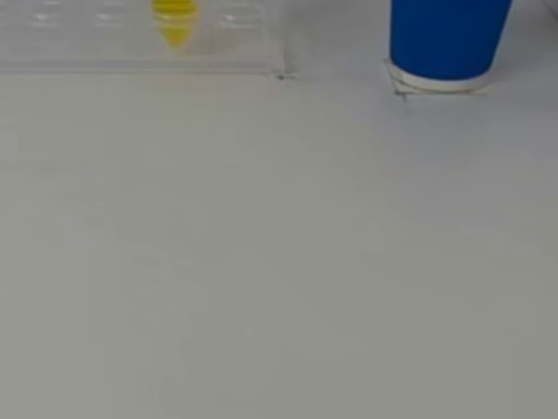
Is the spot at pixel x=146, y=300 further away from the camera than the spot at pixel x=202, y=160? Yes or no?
no
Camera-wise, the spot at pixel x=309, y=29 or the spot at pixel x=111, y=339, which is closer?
spot at pixel x=111, y=339
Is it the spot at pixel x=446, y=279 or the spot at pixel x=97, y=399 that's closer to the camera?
spot at pixel x=97, y=399
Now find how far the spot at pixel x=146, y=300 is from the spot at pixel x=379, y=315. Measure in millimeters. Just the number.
91
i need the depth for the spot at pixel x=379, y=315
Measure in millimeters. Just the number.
348
